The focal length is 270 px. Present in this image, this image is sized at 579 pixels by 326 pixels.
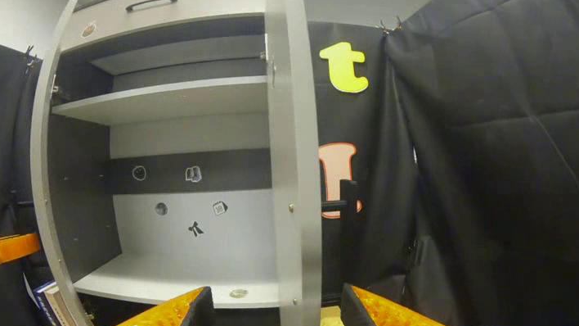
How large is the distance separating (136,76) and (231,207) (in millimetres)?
512

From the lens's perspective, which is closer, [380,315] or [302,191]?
[380,315]

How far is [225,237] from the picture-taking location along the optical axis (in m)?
0.67

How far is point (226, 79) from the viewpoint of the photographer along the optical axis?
424mm

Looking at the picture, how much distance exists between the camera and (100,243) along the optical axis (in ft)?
1.76

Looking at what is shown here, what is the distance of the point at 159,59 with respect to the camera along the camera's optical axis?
1.883 feet

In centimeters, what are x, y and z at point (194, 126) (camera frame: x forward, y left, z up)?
(66.2, 25.1, 11.3)

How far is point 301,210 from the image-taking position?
17.0 centimetres

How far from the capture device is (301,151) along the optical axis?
0.17 metres

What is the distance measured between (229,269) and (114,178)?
435 mm

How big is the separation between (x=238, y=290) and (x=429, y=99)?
91.2 centimetres

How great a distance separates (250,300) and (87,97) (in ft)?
2.20

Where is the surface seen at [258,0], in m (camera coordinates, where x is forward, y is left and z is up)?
(0.418, 0.055, 0.359)

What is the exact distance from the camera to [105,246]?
553 millimetres

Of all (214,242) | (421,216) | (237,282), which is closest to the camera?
(237,282)

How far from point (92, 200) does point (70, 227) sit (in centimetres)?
11.8

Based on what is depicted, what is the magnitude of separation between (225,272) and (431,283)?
768 mm

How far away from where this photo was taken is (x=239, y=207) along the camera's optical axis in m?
0.67

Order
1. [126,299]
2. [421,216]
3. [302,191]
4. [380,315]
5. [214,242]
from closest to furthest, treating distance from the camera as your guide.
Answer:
[380,315] → [302,191] → [126,299] → [214,242] → [421,216]

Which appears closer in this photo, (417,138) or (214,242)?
(214,242)

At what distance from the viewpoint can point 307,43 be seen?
0.567 feet

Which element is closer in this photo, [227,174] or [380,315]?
[380,315]

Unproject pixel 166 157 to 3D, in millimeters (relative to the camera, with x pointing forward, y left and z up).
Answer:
(653, 329, 20)
